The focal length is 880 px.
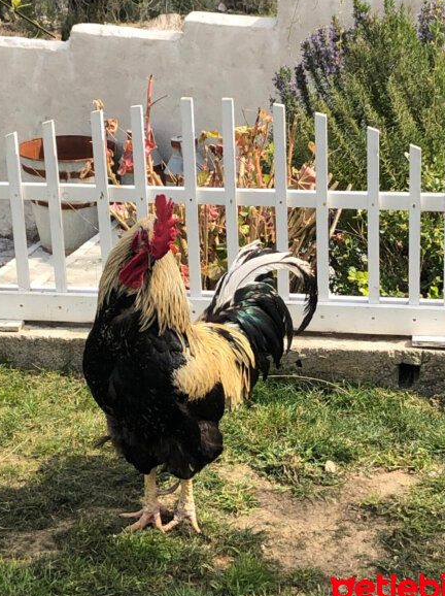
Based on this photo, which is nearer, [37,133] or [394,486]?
[394,486]

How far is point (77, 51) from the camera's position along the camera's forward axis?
785 cm

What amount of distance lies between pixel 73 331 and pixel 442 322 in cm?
223

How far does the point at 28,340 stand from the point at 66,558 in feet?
6.44

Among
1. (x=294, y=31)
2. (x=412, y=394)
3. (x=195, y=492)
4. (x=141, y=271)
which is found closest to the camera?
(x=141, y=271)

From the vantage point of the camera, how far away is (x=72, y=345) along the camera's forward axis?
5398mm

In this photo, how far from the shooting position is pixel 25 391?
5.25m

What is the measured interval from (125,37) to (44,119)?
1.07 m

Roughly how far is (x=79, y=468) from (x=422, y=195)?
2.40 metres

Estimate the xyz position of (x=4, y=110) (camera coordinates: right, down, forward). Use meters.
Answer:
(-2.01, -1.72, 8.11)

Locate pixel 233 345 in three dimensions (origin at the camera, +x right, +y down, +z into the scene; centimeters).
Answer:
(5, 23, 419)

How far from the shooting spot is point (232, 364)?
4124 mm

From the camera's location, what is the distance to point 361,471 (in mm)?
4455

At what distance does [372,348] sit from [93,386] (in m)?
1.96

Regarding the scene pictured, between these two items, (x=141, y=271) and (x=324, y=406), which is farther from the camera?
(x=324, y=406)

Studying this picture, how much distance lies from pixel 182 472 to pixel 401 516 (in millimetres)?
1035

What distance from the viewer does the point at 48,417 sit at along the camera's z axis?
4983 millimetres

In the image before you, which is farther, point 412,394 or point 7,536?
point 412,394

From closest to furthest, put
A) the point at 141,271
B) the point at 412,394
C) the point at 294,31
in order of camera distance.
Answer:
the point at 141,271, the point at 412,394, the point at 294,31

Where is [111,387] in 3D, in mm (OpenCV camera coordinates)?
(-469, 377, 3724)

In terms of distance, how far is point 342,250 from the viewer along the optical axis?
5778mm

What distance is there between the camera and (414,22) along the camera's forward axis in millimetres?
7334

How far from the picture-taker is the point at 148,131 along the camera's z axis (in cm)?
598
